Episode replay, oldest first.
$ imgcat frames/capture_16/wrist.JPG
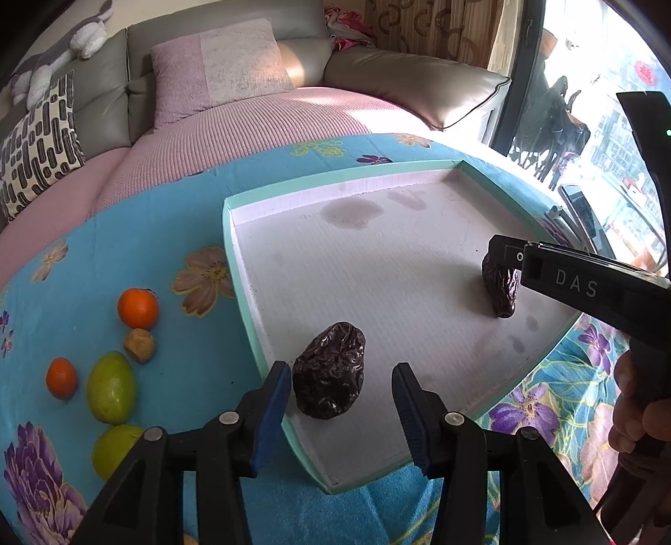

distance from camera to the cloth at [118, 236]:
234 millimetres
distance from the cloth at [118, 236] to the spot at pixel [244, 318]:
236 millimetres
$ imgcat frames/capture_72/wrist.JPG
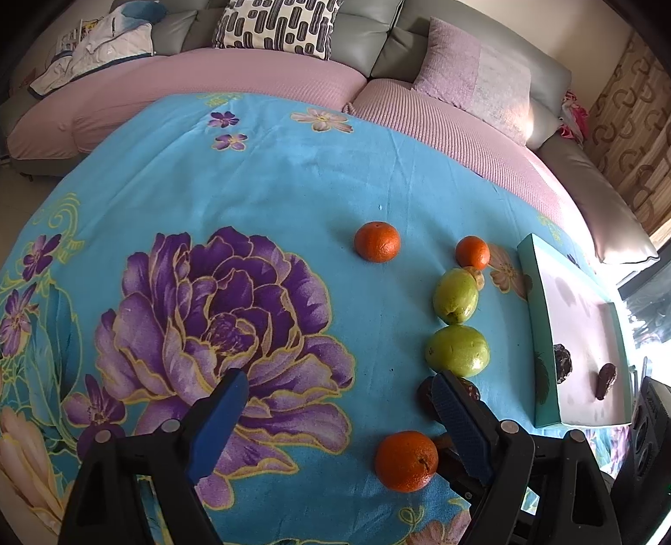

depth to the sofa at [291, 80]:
438 millimetres
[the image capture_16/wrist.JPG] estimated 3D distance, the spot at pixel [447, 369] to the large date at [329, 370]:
86 millimetres
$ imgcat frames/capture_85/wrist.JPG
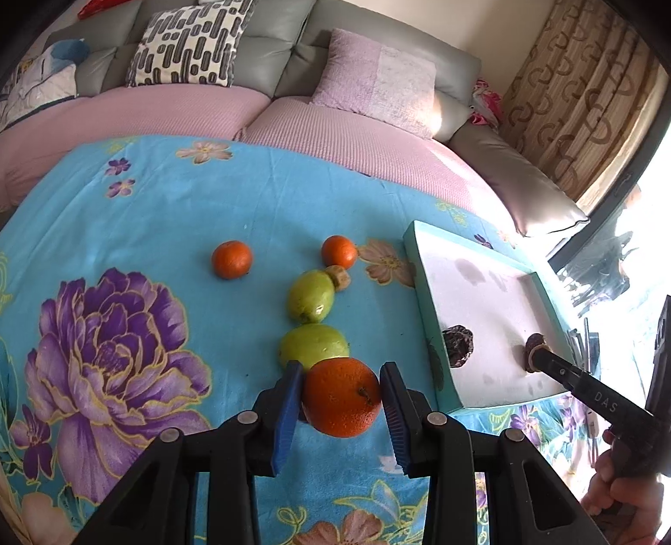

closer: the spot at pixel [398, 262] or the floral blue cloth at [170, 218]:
The floral blue cloth at [170, 218]
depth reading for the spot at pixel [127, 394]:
124 millimetres
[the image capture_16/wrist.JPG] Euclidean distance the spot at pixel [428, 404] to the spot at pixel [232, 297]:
157 millimetres
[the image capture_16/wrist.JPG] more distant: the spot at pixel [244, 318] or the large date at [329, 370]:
The spot at pixel [244, 318]
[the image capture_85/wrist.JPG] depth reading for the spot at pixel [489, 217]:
578 millimetres
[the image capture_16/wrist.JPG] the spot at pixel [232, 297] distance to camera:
188 millimetres
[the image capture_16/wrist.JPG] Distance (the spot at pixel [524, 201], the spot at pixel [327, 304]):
323 millimetres
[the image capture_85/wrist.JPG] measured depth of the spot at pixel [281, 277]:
237 millimetres
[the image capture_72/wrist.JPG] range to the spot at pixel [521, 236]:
313 millimetres
